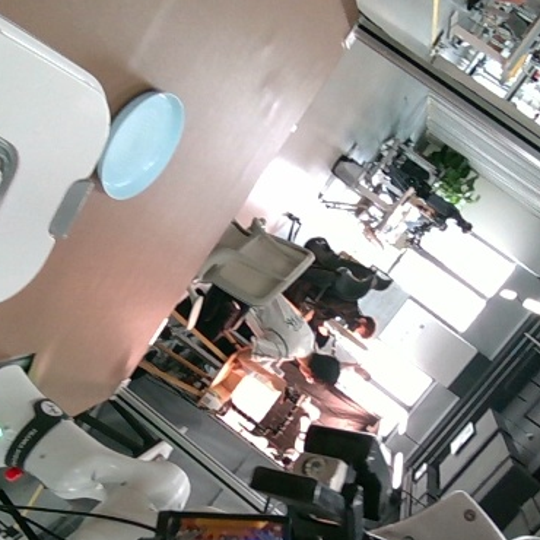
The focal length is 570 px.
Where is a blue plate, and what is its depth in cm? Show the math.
Location: (148, 126)
Edges: (123, 199), (159, 93)
Apparent span = √((159 − 123)² + (199 − 93)²) = 112 px
Physical span ≈ 17.4 cm
Distance = focal length × physical span ÷ apparent span = 570 × 17.4 ÷ 112 = 88.6 cm
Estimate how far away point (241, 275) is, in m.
2.167
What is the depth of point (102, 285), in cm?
111.0
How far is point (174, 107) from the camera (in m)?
0.871
